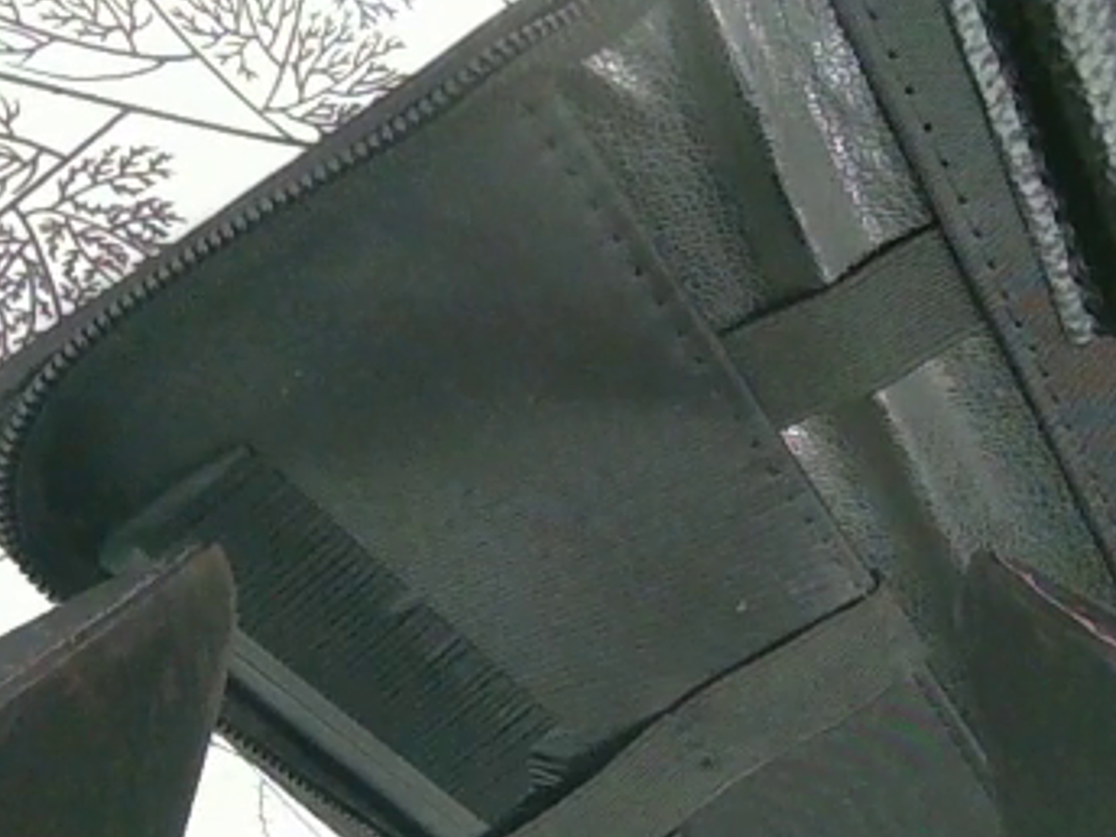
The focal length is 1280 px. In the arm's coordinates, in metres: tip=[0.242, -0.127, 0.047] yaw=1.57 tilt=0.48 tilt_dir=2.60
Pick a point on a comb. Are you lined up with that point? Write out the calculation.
Comb: at (390, 647)
Spot straight below the gripper: (556, 497)
Error right in the image ≈ -0.023 m
Error up in the image ≈ -0.019 m
Image right, in the arm's axes = (cos(yaw), sin(yaw)) = (cos(1.57), sin(1.57)) = (0.001, 1.000)
Image up, in the arm's axes = (-sin(yaw), cos(yaw)) = (-1.000, 0.001)
Move = error right × image right + error up × image up = -0.023 × (0.001, 1.000) + (-0.019) × (-1.000, 0.001) = (0.019, -0.023) m
New position = tip + move = (0.242, -0.127) + (0.019, -0.023) = (0.261, -0.150) m
Distance to move = √(0.019² + (-0.023)²) = 0.030 m
Lined up (within 0.02 m)? 0.030 ≥ 0.02, so no
